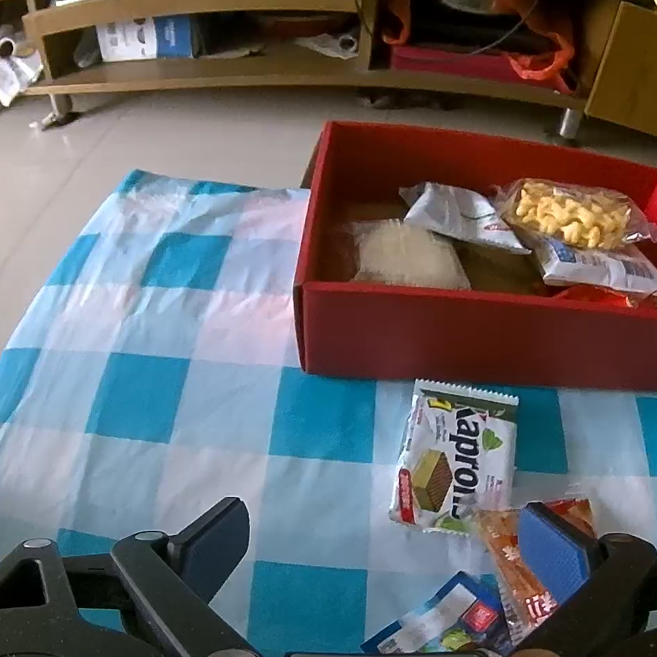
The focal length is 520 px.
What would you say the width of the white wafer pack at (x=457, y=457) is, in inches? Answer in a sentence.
The white wafer pack at (x=457, y=457) is approximately 2.3 in in width.
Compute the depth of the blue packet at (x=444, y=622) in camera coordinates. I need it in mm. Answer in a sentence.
The blue packet at (x=444, y=622) has a depth from the camera of 221 mm.
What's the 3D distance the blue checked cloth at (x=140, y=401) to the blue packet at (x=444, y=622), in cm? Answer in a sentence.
The distance of the blue checked cloth at (x=140, y=401) from the blue packet at (x=444, y=622) is about 20.2 cm.
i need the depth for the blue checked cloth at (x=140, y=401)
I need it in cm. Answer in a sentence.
The camera is separated from the blue checked cloth at (x=140, y=401) by 27.3 cm.
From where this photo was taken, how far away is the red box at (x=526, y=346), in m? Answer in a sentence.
Looking through the camera, the red box at (x=526, y=346) is about 0.270 m away.
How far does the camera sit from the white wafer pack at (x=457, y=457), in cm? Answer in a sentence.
The distance from the camera to the white wafer pack at (x=457, y=457) is 25.7 cm.
